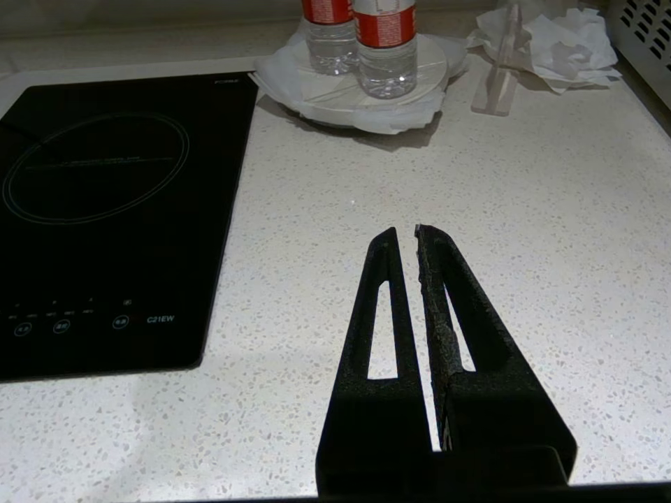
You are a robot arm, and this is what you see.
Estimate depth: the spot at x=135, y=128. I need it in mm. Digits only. 547
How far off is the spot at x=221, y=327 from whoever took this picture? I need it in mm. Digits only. 361
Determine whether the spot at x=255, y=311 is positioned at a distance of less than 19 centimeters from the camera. no
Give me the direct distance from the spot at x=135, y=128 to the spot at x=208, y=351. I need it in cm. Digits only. 32.7
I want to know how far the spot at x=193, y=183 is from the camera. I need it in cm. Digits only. 47.3
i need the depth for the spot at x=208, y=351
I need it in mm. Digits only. 347
